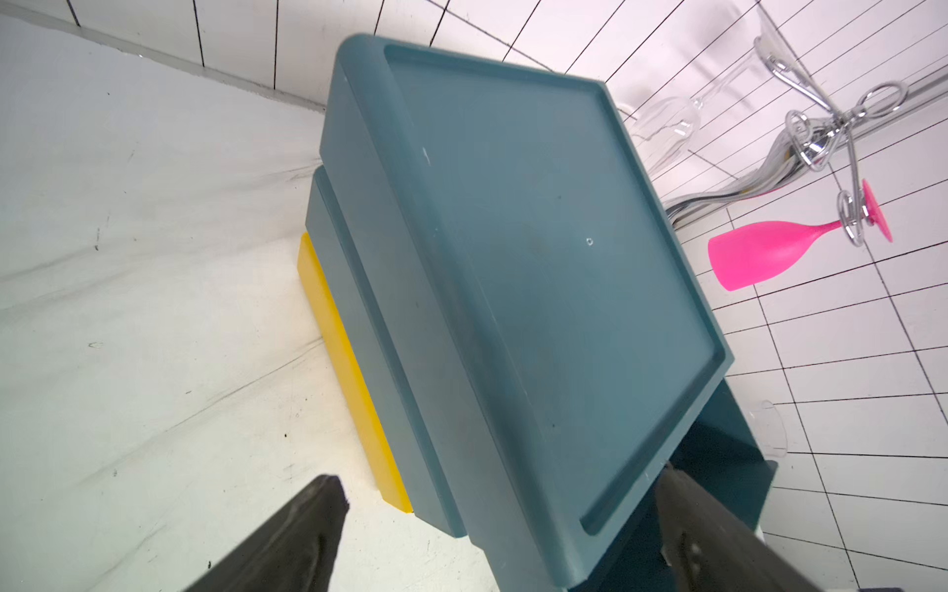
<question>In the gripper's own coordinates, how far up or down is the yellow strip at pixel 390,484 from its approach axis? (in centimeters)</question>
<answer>Down 12.8 cm</answer>
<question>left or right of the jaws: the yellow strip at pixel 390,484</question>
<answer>Left</answer>
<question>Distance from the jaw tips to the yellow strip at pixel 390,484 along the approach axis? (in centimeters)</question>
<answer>Around 9.0 cm</answer>
